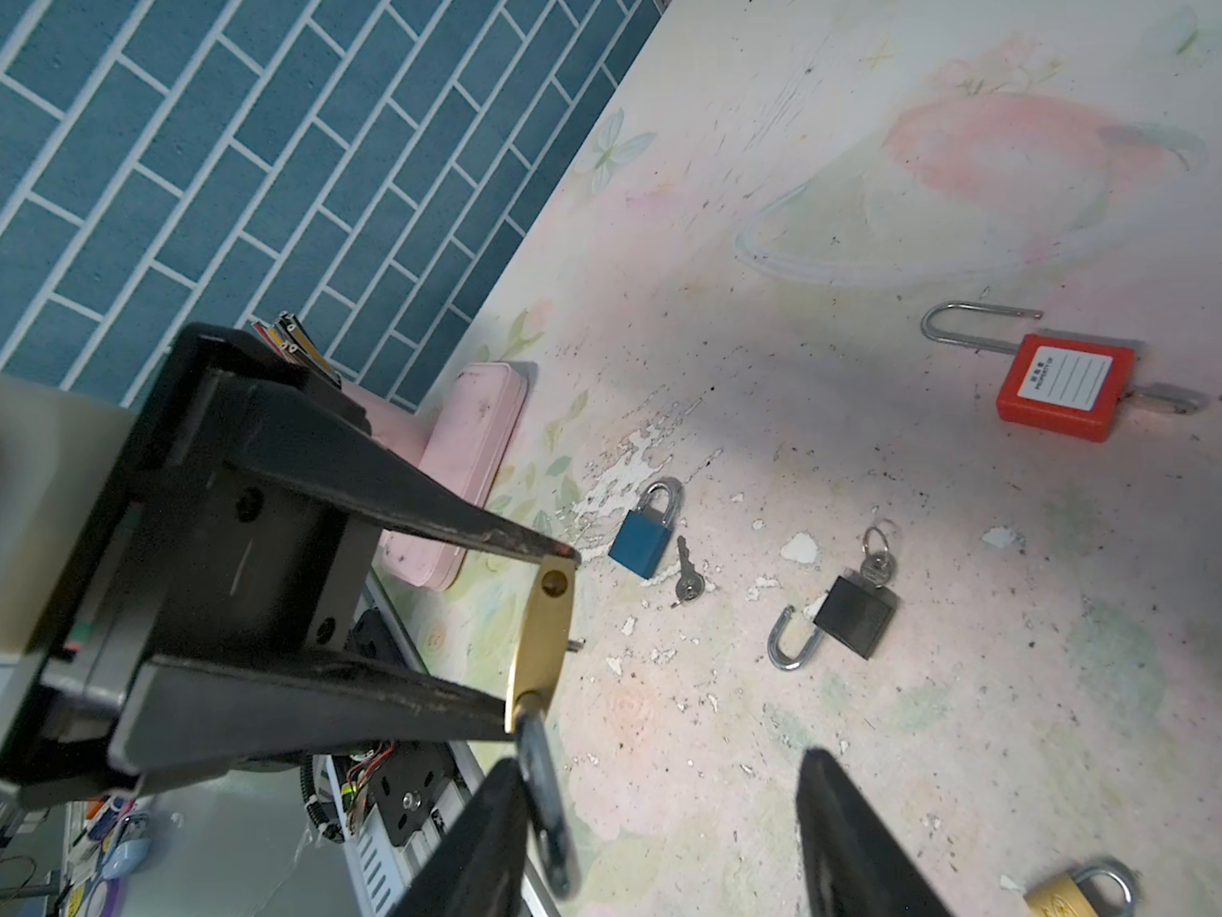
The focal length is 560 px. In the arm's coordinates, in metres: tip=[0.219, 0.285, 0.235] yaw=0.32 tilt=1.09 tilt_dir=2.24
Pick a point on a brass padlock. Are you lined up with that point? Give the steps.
Brass padlock: pixel (1058, 904)
Where the gripper would land, going straight down: (919, 793)
Error right in the image ≈ 0.044 m
Error up in the image ≈ -0.036 m
Image right, in the arm's axes = (cos(yaw), sin(yaw)) = (cos(0.32), sin(0.32)) = (0.949, 0.315)
Image up, in the arm's axes = (-sin(yaw), cos(yaw)) = (-0.315, 0.949)
Move = error right × image right + error up × image up = 0.044 × (0.949, 0.315) + (-0.036) × (-0.315, 0.949) = (0.053, -0.020) m
Goal = tip + move = (0.219, 0.285) + (0.053, -0.020) = (0.272, 0.265) m
Distance to move = √(0.053² + (-0.020)²) = 0.057 m
Lined up (within 0.02 m)? 0.057 ≥ 0.02, so no
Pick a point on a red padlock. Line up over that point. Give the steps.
Red padlock: pixel (1064, 386)
Where the gripper would land, going straight down: (919, 793)
Error right in the image ≈ 0.106 m
Error up in the image ≈ 0.157 m
Image right, in the arm's axes = (cos(yaw), sin(yaw)) = (cos(0.32), sin(0.32)) = (0.949, 0.315)
Image up, in the arm's axes = (-sin(yaw), cos(yaw)) = (-0.315, 0.949)
Move = error right × image right + error up × image up = 0.106 × (0.949, 0.315) + 0.157 × (-0.315, 0.949) = (0.051, 0.182) m
Goal = tip + move = (0.219, 0.285) + (0.051, 0.182) = (0.270, 0.467) m
Distance to move = √(0.051² + 0.182²) = 0.189 m
Already lined up (within 0.02 m)? 0.189 ≥ 0.02, so no
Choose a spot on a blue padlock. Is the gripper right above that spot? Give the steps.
Blue padlock: pixel (638, 548)
Where the gripper would land, going straight down: (919, 793)
Error right in the image ≈ -0.145 m
Error up in the image ≈ 0.137 m
Image right, in the arm's axes = (cos(yaw), sin(yaw)) = (cos(0.32), sin(0.32)) = (0.949, 0.315)
Image up, in the arm's axes = (-sin(yaw), cos(yaw)) = (-0.315, 0.949)
Move = error right × image right + error up × image up = -0.145 × (0.949, 0.315) + 0.137 × (-0.315, 0.949) = (-0.181, 0.084) m
Goal = tip + move = (0.219, 0.285) + (-0.181, 0.084) = (0.038, 0.369) m
Distance to move = √((-0.181)² + 0.084²) = 0.200 m
Lined up (within 0.02 m)? 0.200 ≥ 0.02, so no
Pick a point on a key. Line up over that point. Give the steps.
Key: pixel (688, 587)
Where the gripper would land, going straight down: (919, 793)
Error right in the image ≈ -0.115 m
Error up in the image ≈ 0.110 m
Image right, in the arm's axes = (cos(yaw), sin(yaw)) = (cos(0.32), sin(0.32)) = (0.949, 0.315)
Image up, in the arm's axes = (-sin(yaw), cos(yaw)) = (-0.315, 0.949)
Move = error right × image right + error up × image up = -0.115 × (0.949, 0.315) + 0.110 × (-0.315, 0.949) = (-0.144, 0.068) m
Goal = tip + move = (0.219, 0.285) + (-0.144, 0.068) = (0.075, 0.353) m
Distance to move = √((-0.144)² + 0.068²) = 0.159 m
Already lined up (within 0.02 m)? 0.159 ≥ 0.02, so no
